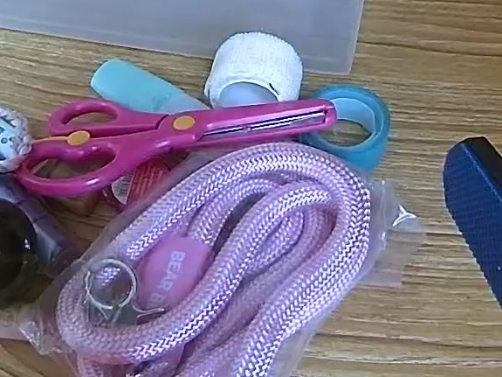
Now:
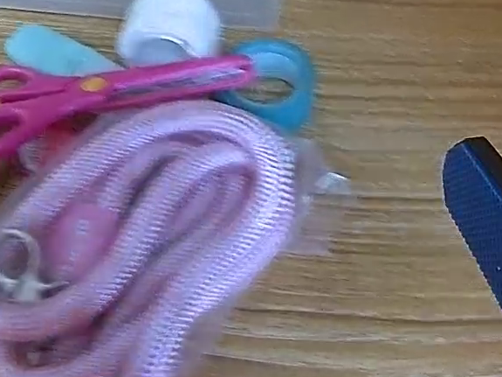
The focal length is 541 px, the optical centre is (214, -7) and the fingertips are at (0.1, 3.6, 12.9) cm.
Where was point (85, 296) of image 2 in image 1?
[178, 323]
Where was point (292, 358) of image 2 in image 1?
out of view
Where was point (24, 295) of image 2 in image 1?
[120, 321]
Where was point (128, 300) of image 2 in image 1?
[219, 326]
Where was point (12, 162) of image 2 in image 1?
[104, 194]
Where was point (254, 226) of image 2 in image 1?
[334, 259]
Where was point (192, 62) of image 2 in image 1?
[278, 105]
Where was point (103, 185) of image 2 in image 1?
[196, 219]
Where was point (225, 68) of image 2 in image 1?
[309, 112]
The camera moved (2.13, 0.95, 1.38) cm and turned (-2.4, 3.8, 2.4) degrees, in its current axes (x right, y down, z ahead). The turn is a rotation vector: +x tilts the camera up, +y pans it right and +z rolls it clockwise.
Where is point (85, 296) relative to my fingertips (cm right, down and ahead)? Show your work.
In image 1: (178, 323)
Lens distortion: too large to triangulate
Estimated depth ≈ 13.6 cm
Right of the camera ≈ -3.7 cm
Down from the camera ≈ 8.8 cm
Offset = (right, down, depth) - fingertips = (-3.7, 8.8, 13.6) - (0.1, 3.6, 12.9) = (-3.8, 5.2, 0.7) cm
Between the fingers? no
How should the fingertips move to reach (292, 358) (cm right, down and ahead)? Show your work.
In image 1: out of view, so can't triangulate
Estimated depth ≈ 13.7 cm
Right of the camera ≈ 2.4 cm
Down from the camera ≈ 11.2 cm
Offset = (right, down, depth) - fingertips = (2.4, 11.2, 13.7) - (0.1, 3.6, 12.9) = (2.3, 7.6, 0.8) cm
Between the fingers? no
